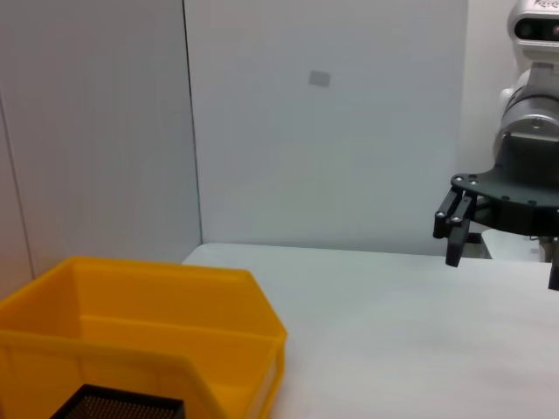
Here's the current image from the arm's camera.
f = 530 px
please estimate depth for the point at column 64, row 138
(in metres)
0.512
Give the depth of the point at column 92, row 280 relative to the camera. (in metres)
0.515
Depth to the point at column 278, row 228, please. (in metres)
0.867
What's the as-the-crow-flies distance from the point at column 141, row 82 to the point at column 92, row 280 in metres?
0.267
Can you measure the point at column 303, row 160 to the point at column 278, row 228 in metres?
0.122
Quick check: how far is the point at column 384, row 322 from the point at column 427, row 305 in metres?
0.073
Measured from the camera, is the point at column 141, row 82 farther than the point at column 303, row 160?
Nope
